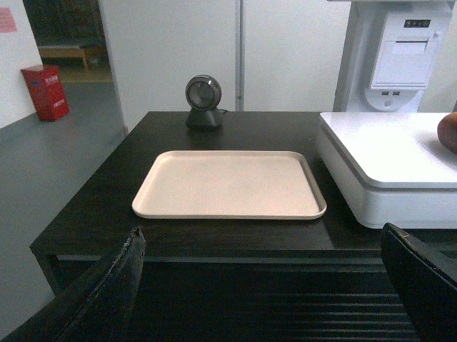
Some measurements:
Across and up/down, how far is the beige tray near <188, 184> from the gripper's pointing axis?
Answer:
Shift 0.092 meters to the left and 0.201 meters down.
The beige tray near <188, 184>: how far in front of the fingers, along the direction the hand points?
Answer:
Still 0.358 meters.
